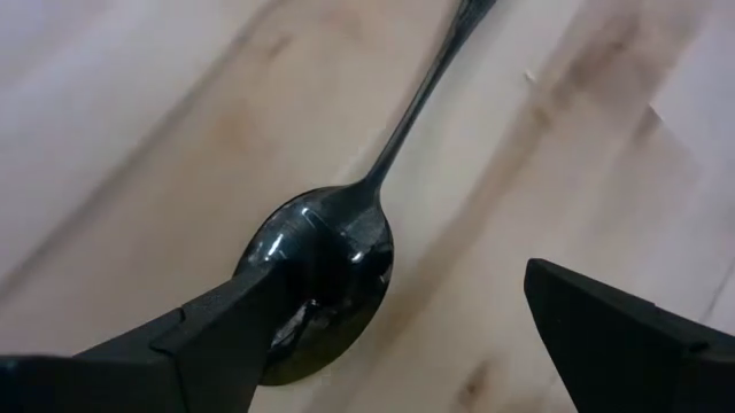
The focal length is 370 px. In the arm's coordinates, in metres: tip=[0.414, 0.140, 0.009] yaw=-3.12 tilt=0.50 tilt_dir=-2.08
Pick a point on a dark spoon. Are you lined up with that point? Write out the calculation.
Dark spoon: at (325, 233)
Spot straight below the gripper: (389, 271)
Error right in the image ~ -0.022 m
Error up in the image ~ 0.012 m
Image right, in the arm's axes = (cos(yaw), sin(yaw)) = (cos(-3.12), sin(-3.12)) = (-1.000, -0.022)
Image up, in the arm's axes = (-sin(yaw), cos(yaw)) = (0.022, -1.000)
Move = error right * image right + error up * image up = -0.022 * (-1.000, -0.022) + 0.012 * (0.022, -1.000) = (0.022, -0.012) m
New position = tip + move = (0.414, 0.140) + (0.022, -0.012) = (0.436, 0.128) m
Length of the move = sqrt(0.022**2 + (-0.012)**2) = 0.025 m
Lined up (within 0.02 m)? 0.025 >= 0.02, so no
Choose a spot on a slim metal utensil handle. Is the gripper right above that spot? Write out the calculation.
Slim metal utensil handle: at (463, 21)
Spot straight below the gripper: (389, 271)
Error right in the image ~ 0.030 m
Error up in the image ~ 0.093 m
Image right, in the arm's axes = (cos(yaw), sin(yaw)) = (cos(-3.12), sin(-3.12)) = (-1.000, -0.022)
Image up, in the arm's axes = (-sin(yaw), cos(yaw)) = (0.022, -1.000)
Move = error right * image right + error up * image up = 0.030 * (-1.000, -0.022) + 0.093 * (0.022, -1.000) = (-0.028, -0.094) m
New position = tip + move = (0.414, 0.140) + (-0.028, -0.094) = (0.386, 0.046) m
Length of the move = sqrt((-0.028)**2 + (-0.094)**2) = 0.098 m
Lined up (within 0.02 m)? 0.098 >= 0.02, so no
